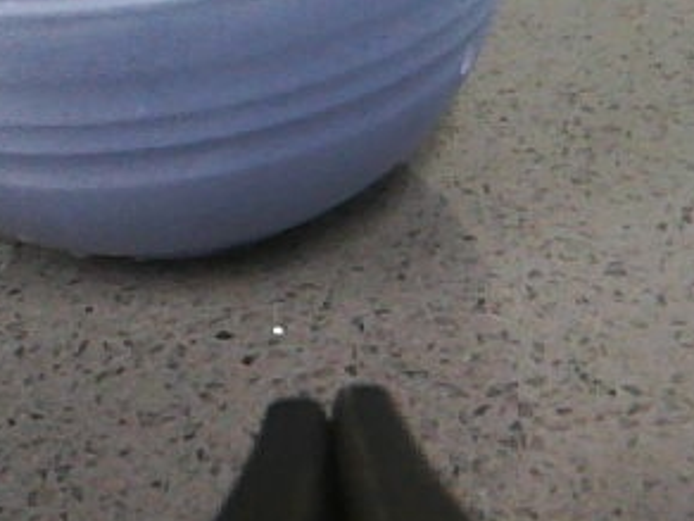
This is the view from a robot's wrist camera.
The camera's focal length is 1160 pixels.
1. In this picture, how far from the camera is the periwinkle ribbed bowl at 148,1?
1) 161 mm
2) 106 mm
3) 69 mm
1
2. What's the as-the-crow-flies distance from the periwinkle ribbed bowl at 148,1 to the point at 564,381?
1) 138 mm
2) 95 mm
2
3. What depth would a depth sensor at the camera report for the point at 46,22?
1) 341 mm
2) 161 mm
2
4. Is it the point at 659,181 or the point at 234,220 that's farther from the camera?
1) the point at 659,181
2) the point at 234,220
1
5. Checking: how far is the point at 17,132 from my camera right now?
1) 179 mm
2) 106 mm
1
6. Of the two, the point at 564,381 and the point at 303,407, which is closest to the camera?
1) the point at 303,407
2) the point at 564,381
1
